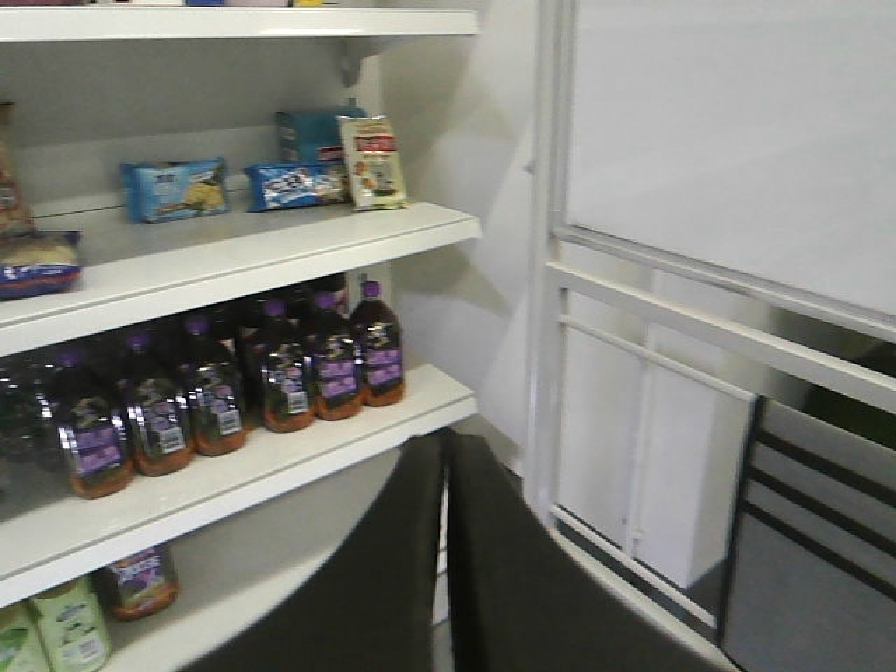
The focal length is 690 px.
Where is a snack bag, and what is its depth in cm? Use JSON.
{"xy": [368, 139], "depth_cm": 112.2}
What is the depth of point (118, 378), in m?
0.91
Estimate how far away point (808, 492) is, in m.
0.58
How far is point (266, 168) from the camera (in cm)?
110.2
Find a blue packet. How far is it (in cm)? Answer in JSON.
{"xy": [277, 185], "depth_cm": 111.3}
